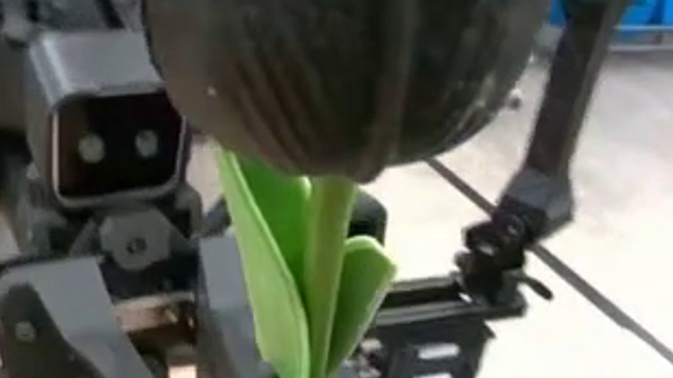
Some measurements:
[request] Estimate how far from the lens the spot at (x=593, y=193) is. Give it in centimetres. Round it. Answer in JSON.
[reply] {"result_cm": 338}
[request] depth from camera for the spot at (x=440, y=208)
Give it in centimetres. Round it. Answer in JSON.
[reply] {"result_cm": 304}
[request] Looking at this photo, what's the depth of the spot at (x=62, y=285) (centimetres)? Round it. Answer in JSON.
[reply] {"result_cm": 20}
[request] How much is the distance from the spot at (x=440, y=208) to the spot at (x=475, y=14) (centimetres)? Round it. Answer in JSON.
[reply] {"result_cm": 299}
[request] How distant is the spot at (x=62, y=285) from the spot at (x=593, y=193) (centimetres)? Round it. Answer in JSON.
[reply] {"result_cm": 340}
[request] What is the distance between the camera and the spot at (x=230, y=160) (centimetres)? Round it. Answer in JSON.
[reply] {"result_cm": 9}
